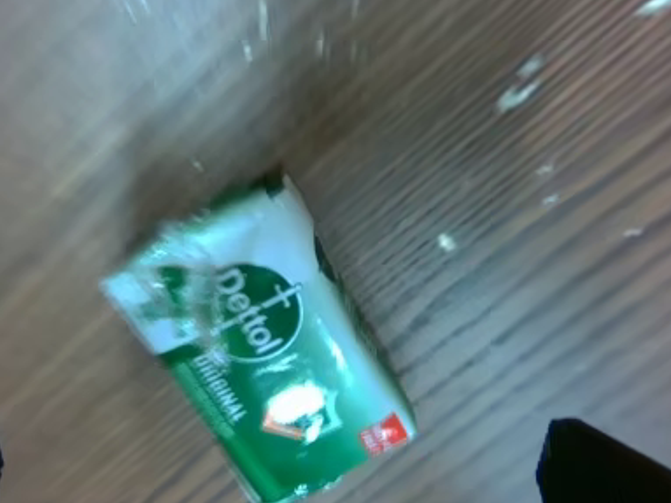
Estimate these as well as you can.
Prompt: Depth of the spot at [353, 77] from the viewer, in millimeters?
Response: 156 millimeters.

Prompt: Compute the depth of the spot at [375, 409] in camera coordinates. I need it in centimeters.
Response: 16.0 centimeters.

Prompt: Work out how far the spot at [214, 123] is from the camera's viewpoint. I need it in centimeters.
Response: 15.6 centimeters.

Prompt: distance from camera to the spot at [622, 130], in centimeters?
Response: 16.9 centimeters.

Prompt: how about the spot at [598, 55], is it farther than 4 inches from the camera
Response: Yes.

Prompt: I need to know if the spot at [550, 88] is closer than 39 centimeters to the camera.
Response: Yes.

